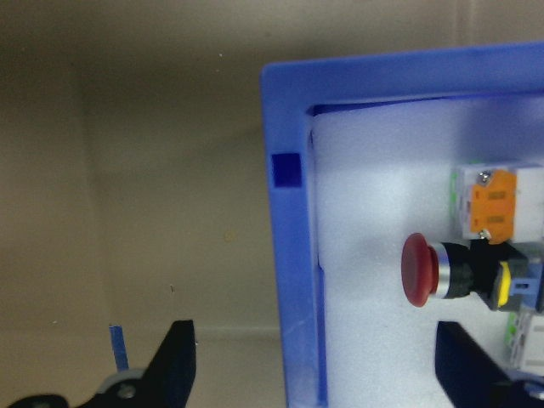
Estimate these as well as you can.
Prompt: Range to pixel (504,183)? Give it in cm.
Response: 18.4 centimeters

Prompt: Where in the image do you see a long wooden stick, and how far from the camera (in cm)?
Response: Not in view

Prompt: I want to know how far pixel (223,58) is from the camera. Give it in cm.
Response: 24.2 centimeters

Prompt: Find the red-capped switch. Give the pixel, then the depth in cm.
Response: (421,270), 19.7 centimeters

